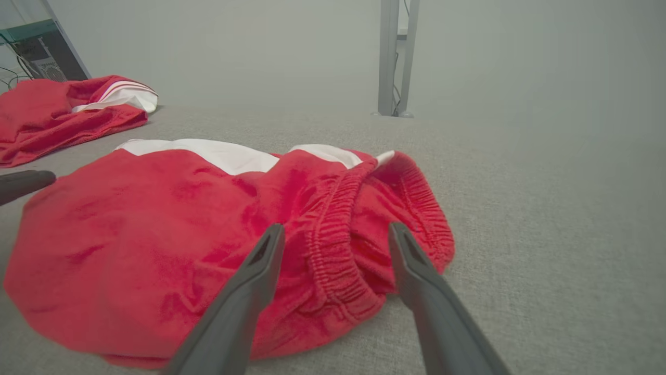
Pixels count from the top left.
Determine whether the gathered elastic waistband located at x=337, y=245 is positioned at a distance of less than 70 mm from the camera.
no
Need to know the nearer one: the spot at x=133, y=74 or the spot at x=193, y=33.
the spot at x=193, y=33
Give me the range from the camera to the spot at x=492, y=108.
565 mm
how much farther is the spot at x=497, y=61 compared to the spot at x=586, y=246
350 mm
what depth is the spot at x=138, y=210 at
164 mm
